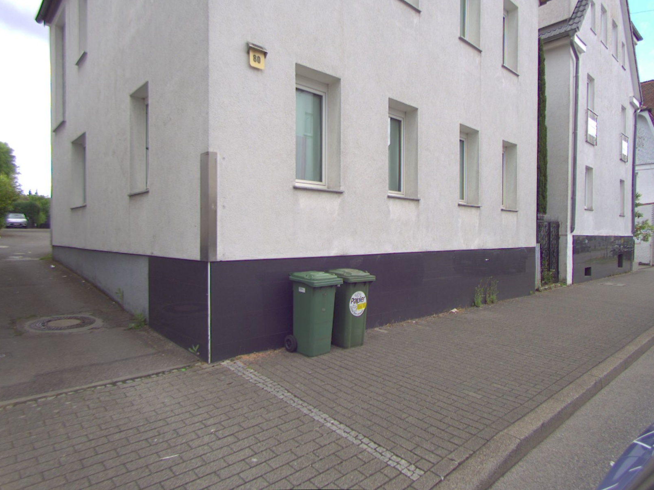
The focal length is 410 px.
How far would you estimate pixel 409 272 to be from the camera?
6.61m

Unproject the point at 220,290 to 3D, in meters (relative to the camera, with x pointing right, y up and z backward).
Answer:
(-1.14, -0.47, -4.35)

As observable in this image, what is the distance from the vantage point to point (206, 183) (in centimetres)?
428

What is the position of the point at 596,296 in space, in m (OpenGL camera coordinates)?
(6.45, -1.19, -9.81)

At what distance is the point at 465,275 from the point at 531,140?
166 inches

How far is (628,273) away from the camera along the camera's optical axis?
16299mm

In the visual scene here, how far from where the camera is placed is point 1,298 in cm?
653

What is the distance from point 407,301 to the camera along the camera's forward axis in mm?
6573

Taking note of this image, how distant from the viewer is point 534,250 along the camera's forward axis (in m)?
10.1

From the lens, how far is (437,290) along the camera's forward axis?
23.5 ft

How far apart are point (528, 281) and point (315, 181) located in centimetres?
679

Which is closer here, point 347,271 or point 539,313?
point 347,271

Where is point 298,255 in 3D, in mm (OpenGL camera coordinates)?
(-360, -128, -5090)

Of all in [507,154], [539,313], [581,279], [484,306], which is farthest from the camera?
[581,279]

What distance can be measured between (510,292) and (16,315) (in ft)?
30.2

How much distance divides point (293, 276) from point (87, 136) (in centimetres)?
609

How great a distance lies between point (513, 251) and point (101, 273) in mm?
8644

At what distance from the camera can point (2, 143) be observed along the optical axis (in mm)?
28403

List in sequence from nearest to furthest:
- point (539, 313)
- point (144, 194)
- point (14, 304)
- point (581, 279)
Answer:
1. point (144, 194)
2. point (14, 304)
3. point (539, 313)
4. point (581, 279)

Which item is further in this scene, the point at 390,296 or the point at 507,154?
the point at 507,154

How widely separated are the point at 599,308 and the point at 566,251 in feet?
15.4

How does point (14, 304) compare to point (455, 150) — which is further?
point (455, 150)

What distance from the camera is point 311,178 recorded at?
5.53 metres
